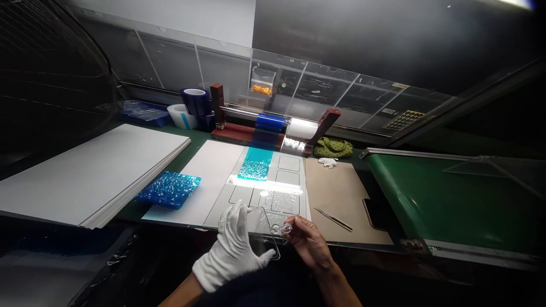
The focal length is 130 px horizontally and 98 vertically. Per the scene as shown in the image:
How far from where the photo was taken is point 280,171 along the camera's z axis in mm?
655

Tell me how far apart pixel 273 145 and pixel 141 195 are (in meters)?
0.555

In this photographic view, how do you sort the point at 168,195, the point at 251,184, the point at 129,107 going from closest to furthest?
the point at 168,195, the point at 251,184, the point at 129,107

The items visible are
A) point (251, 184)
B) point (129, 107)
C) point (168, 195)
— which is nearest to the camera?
point (168, 195)

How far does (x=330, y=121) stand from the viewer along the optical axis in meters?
0.590

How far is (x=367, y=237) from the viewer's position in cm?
50.3

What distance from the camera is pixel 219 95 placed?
0.566 meters

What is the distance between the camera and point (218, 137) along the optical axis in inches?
28.44

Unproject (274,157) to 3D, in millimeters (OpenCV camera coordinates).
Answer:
(21, 29, 717)

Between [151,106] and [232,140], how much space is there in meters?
0.535

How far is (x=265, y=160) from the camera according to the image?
68.0 centimetres

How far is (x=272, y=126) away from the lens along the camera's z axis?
64.9 cm

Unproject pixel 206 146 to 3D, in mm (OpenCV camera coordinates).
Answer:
(-334, -47, 688)

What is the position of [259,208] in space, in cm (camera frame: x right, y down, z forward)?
(-4.2, 28.2, 50.5)

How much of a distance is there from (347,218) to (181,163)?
0.772 metres

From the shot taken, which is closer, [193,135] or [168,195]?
[168,195]

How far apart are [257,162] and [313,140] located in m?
0.333

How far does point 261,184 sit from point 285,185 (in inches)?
4.41

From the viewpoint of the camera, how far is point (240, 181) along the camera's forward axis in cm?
57.4

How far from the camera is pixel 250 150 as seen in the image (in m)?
0.685

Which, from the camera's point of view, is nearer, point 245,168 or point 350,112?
point 245,168

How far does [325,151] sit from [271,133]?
0.348m
